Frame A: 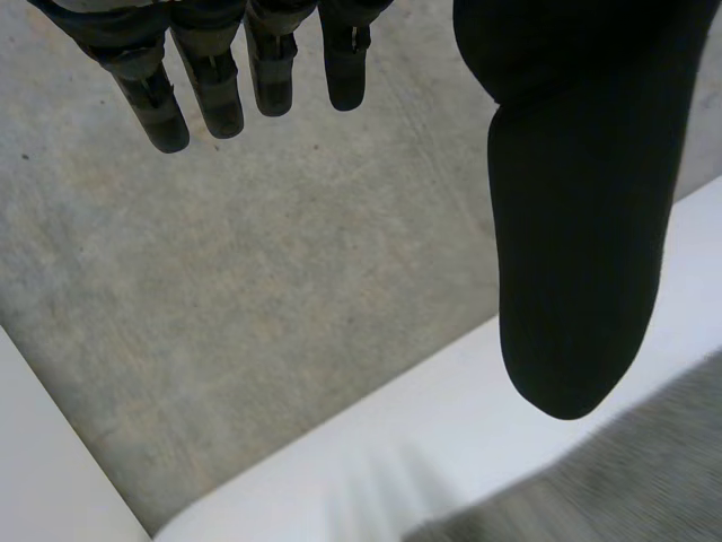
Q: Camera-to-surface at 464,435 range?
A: It's 17.8 inches away.
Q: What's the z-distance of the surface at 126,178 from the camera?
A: The surface at 126,178 sits about 21.2 inches away.
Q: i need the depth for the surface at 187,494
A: I'd estimate 22.6 inches.
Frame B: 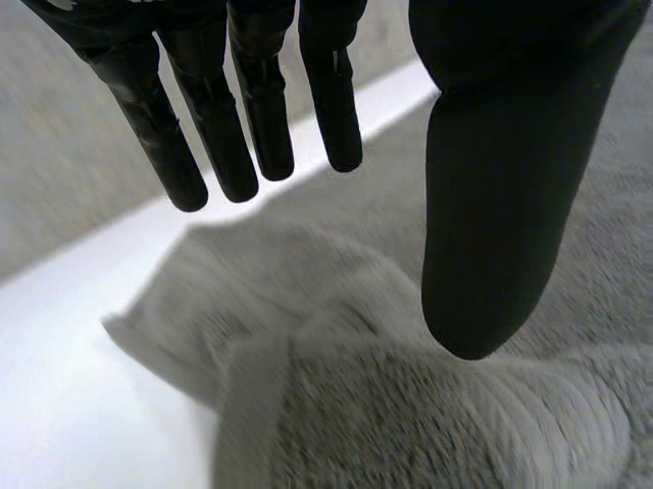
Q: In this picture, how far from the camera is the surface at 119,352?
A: About 14.0 inches from the camera.
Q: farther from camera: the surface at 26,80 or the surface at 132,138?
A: The surface at 132,138, I'd say.
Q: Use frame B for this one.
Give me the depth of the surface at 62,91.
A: It's roughly 19.4 inches from the lens.
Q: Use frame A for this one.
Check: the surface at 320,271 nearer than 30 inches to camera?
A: Yep.
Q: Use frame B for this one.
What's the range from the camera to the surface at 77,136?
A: I'd estimate 20.3 inches.
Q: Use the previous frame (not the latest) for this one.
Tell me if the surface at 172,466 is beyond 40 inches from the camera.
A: Nope.
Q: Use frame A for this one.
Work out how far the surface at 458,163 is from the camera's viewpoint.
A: The camera is 23.8 inches from the surface at 458,163.
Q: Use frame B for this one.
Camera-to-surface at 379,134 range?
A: Roughly 22.6 inches from the viewpoint.
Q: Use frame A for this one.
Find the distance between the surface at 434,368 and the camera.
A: About 22.9 inches from the camera.
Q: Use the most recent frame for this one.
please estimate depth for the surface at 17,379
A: Its depth is about 14.2 inches.
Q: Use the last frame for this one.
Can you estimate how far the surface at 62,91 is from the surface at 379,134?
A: Best guess: 16.2 inches.
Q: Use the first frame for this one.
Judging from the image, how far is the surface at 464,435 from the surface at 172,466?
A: It comes to 14.9 inches.
